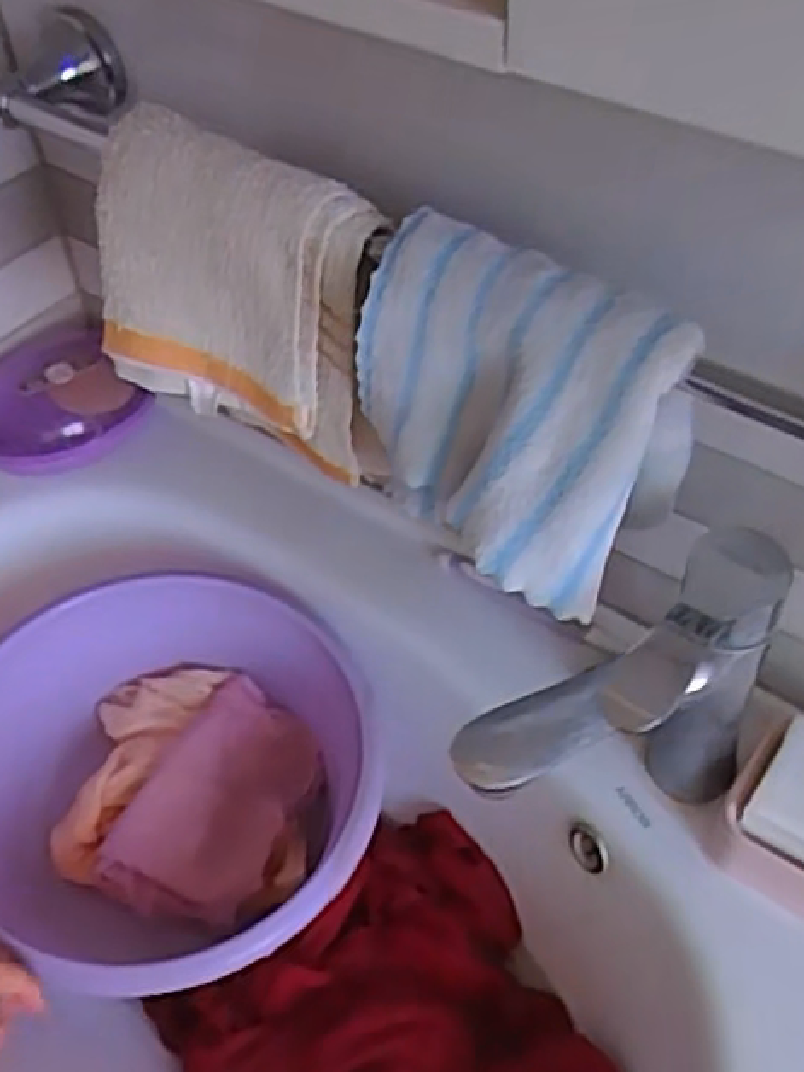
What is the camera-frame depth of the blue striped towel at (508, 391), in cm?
47.1
